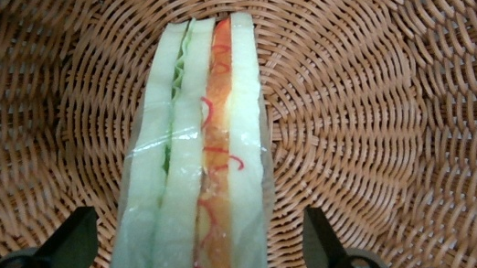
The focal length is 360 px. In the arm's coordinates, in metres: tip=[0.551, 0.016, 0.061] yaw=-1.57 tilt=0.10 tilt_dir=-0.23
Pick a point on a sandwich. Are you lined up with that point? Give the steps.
Sandwich: pixel (195, 187)
Where the gripper would land: (202, 212)
Error right in the picture ≈ -0.001 m
Error up in the picture ≈ 0.024 m
Picture right, in the arm's axes = (cos(yaw), sin(yaw)) = (cos(-1.57), sin(-1.57)) = (0.001, -1.000)
Picture up, in the arm's axes = (-sin(yaw), cos(yaw)) = (1.000, 0.001)
Move = error right × picture right + error up × picture up = -0.001 × (0.001, -1.000) + 0.024 × (1.000, 0.001) = (0.024, 0.001) m
Target = tip + move = (0.551, 0.016) + (0.024, 0.001) = (0.575, 0.017) m
Length of the move = √(0.024² + 0.001²) = 0.024 m
Lined up (within 0.02 m)? 0.024 ≥ 0.02, so no
